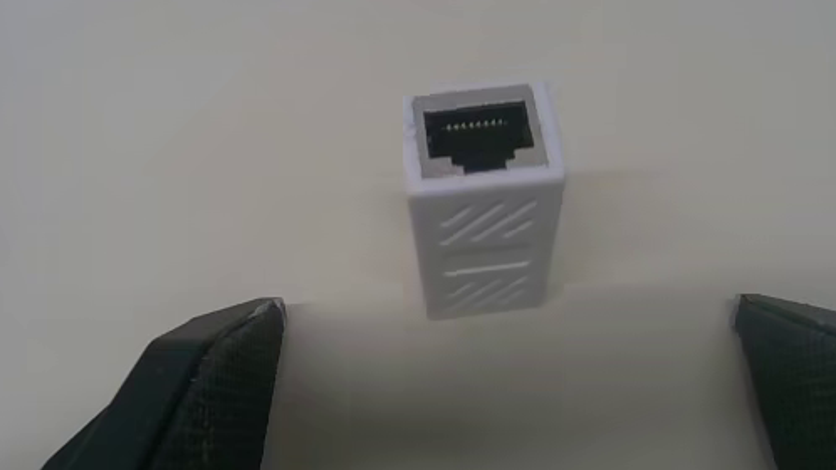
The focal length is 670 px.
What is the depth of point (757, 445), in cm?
9.9
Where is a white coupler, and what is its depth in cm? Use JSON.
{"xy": [484, 195], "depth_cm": 8.6}
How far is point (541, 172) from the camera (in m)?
0.09
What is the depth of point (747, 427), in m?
0.10
